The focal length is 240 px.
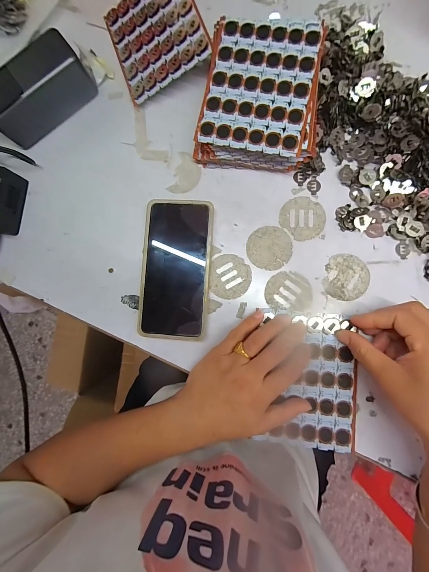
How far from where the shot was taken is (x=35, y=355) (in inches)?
44.48

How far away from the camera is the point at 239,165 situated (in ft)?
0.949

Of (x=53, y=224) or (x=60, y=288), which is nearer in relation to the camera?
(x=53, y=224)

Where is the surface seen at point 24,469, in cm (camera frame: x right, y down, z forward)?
(-21.2, 20.5, 26.4)

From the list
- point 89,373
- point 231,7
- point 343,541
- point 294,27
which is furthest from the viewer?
point 343,541

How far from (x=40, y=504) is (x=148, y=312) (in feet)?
0.673

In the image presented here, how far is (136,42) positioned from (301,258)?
35.4 centimetres

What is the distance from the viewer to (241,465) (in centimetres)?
25.3

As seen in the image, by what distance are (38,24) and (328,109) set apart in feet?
1.343

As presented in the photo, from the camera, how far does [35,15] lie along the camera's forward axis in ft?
1.062

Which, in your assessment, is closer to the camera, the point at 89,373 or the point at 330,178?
the point at 330,178

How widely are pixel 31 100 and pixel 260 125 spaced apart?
277 millimetres

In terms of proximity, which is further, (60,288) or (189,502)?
(60,288)

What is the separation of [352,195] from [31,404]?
150.5 cm

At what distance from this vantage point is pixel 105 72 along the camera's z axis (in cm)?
31.5

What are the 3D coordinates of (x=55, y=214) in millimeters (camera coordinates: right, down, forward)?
(-235, -106, 349)

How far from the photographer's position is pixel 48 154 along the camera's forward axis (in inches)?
12.77

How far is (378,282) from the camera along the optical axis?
0.276 meters

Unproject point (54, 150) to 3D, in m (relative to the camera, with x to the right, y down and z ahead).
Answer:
(-0.219, -0.185, 0.324)

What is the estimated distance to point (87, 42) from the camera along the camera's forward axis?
323 millimetres

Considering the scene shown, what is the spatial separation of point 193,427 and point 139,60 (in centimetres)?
44.9

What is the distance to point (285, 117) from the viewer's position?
0.840 ft

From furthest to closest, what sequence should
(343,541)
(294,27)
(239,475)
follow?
(343,541) → (294,27) → (239,475)
